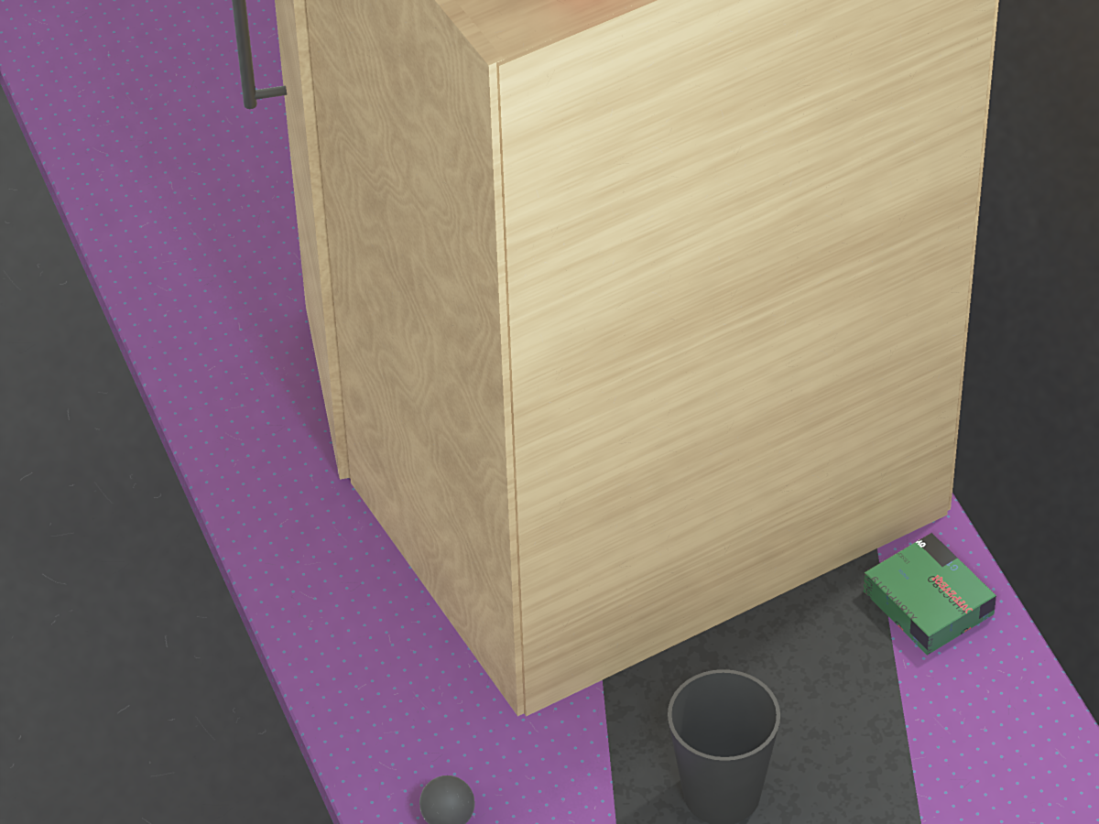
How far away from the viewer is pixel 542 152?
2.546 m

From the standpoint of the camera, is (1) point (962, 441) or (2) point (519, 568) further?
(1) point (962, 441)

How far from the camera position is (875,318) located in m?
2.883

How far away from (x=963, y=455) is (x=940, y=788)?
1.023m

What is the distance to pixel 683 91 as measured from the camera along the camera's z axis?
258.0 cm

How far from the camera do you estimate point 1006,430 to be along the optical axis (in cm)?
379.3

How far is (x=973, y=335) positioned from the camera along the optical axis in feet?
12.459

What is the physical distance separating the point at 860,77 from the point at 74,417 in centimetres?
171.7

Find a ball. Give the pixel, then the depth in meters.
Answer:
[447,801], 2.903 meters

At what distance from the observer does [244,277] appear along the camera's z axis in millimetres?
3321

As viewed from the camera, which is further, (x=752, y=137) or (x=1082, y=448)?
(x=1082, y=448)

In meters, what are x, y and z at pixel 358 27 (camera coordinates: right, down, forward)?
(-0.135, -0.271, 2.669)

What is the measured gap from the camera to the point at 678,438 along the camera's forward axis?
9.363 feet

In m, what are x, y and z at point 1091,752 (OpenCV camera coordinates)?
(0.425, 0.267, 2.969)

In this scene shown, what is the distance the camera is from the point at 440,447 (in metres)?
2.897

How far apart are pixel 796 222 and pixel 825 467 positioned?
30.1cm

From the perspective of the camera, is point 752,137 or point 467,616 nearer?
point 752,137

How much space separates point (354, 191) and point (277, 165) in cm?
59.1

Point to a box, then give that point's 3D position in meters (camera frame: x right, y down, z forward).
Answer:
(929, 593), at (0.305, 0.146, 3.042)
